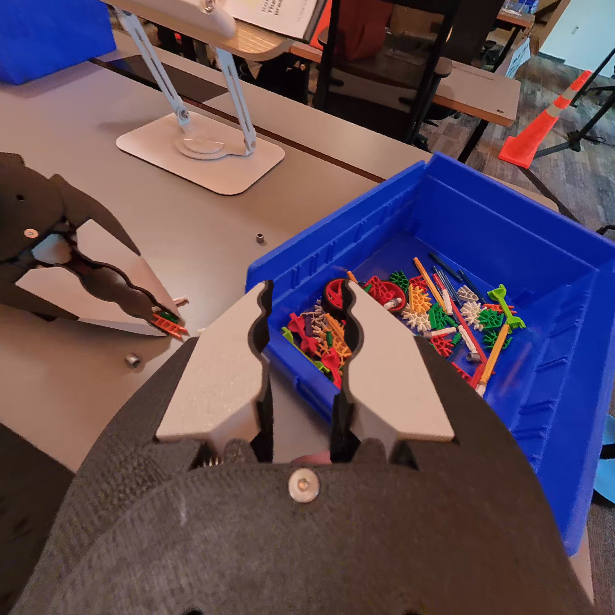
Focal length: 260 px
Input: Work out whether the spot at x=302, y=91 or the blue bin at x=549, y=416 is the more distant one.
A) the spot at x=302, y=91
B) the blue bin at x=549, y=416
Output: A)
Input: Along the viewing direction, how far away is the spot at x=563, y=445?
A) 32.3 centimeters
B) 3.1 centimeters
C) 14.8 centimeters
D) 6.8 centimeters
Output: C)
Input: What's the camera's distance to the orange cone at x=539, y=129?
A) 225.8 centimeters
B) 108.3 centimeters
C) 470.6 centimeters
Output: A)
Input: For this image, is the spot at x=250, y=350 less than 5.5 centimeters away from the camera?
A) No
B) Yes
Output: A)
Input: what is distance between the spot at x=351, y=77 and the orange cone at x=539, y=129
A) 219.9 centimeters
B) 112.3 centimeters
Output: A)
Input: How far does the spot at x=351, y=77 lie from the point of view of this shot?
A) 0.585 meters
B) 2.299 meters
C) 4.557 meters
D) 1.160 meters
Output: D)
